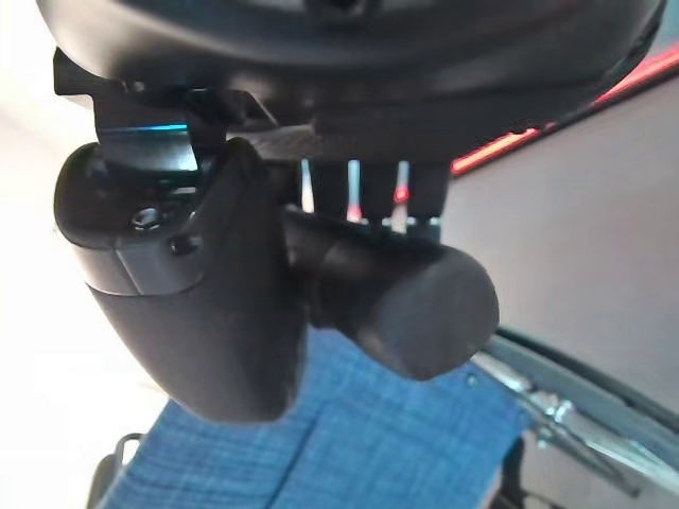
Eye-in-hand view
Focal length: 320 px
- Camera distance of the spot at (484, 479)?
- It's roughly 0.252 meters from the lens.
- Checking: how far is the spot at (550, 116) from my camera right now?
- Estimated at 0.064 meters.
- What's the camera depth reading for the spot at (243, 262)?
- Roughly 0.072 meters.
